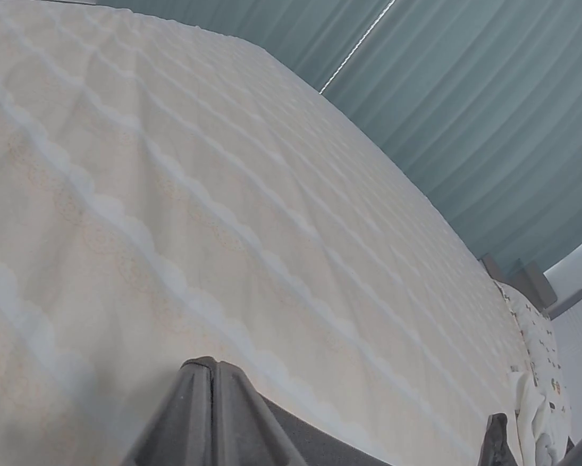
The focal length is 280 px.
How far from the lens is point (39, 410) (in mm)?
67

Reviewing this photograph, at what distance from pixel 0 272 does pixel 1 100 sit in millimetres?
154

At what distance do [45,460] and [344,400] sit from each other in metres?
0.188

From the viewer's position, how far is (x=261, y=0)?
1.186m

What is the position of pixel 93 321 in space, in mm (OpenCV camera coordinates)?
(-90, 44, 104)

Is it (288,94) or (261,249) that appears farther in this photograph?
(288,94)

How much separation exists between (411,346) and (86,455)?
1.045 ft

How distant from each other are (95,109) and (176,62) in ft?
0.794

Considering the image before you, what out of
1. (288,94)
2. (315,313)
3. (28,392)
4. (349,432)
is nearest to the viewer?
(28,392)

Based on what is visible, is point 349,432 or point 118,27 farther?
point 118,27

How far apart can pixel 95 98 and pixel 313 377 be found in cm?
29.6

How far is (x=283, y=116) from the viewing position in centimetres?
50.1

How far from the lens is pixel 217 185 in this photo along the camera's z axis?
23.4 centimetres

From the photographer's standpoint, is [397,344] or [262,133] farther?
[262,133]

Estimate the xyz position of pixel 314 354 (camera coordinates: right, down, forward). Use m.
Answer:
(0.020, 0.087, 0.196)

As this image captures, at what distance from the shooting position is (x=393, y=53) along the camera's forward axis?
120.4 cm

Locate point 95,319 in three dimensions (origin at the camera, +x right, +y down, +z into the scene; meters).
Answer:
(-0.090, 0.043, 0.105)

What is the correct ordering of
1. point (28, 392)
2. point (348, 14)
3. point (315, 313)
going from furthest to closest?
point (348, 14), point (315, 313), point (28, 392)

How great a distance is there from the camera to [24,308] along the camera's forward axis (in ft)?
0.271

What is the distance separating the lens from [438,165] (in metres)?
1.413

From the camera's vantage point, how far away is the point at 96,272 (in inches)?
4.65

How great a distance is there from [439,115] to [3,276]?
161.4 cm

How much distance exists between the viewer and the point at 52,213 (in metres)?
0.115
